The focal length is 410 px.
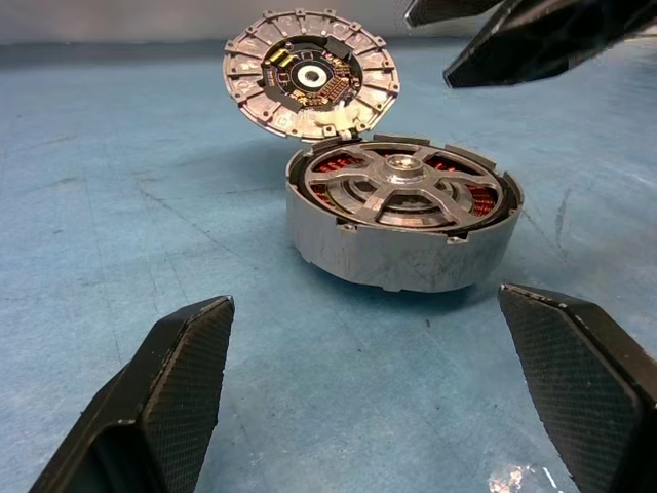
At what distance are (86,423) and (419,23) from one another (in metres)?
0.149

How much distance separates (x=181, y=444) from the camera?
0.071m

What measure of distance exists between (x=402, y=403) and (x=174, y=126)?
24.3 centimetres

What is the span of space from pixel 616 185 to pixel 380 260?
195 mm

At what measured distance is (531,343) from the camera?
0.295 ft

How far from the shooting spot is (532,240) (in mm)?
194

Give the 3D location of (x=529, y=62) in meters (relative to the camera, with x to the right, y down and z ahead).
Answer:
(0.058, -0.054, 0.115)

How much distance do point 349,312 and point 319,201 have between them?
43mm

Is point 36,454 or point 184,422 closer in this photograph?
point 184,422

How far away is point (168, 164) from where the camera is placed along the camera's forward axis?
23.4cm

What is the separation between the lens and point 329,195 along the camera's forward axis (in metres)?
0.163

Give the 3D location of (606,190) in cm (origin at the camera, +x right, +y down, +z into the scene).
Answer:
(16.5, -3.6, 23.9)

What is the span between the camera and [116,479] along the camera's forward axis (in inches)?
2.38

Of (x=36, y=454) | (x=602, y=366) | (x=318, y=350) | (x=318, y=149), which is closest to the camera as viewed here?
(x=602, y=366)

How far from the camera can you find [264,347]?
5.30 inches

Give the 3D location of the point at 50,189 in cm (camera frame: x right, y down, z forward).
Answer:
(-14.1, -3.1, 20.5)

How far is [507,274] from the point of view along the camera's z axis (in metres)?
0.173

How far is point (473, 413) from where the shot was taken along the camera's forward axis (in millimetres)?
120

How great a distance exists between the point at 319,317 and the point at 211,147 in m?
0.158

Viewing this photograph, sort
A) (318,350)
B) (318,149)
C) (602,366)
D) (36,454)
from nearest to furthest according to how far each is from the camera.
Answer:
(602,366) → (36,454) → (318,350) → (318,149)

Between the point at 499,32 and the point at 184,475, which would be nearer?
the point at 184,475

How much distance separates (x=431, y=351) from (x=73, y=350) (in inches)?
4.60

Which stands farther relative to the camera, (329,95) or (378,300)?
(329,95)
